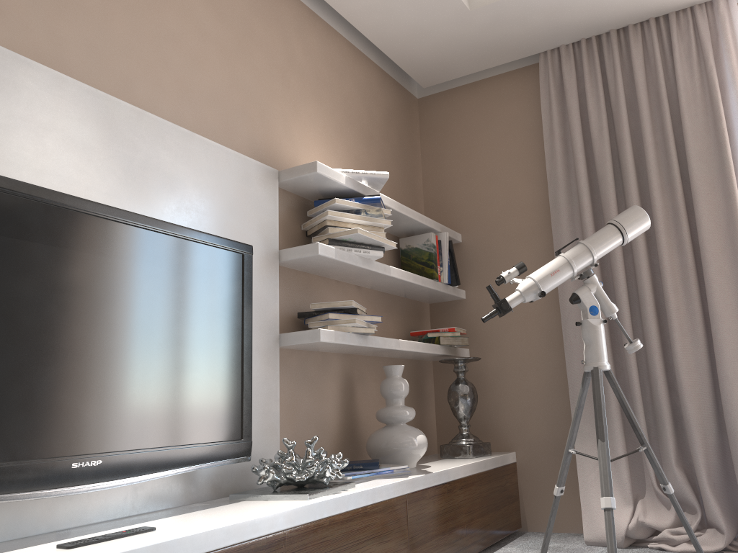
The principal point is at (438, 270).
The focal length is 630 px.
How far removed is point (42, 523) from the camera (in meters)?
1.53

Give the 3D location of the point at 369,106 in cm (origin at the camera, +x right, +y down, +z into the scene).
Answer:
(-37, -87, 335)

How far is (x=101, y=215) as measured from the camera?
1629 mm

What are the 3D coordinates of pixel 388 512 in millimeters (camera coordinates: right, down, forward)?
(-169, 816, 2136)

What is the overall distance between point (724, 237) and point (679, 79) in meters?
0.81

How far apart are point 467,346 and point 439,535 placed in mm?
1228

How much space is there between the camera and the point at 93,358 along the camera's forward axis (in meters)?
1.56

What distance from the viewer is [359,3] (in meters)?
2.97

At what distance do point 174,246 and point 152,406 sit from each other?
45cm

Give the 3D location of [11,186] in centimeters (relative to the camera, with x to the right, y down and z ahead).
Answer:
(-97, -19, 144)

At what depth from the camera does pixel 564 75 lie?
11.0 ft

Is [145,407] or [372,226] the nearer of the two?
[145,407]

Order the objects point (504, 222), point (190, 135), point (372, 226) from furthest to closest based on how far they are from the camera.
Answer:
point (504, 222) → point (372, 226) → point (190, 135)

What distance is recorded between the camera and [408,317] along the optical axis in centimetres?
339

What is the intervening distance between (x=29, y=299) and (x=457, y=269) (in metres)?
2.21

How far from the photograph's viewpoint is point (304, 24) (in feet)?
9.58

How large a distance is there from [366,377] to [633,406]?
4.02 ft

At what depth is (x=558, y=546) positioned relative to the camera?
282 cm

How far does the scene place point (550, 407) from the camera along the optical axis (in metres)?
3.22

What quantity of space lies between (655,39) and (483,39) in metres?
0.86

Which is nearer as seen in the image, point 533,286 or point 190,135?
point 190,135

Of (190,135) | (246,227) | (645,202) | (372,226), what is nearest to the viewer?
(190,135)

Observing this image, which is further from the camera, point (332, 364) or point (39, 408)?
point (332, 364)
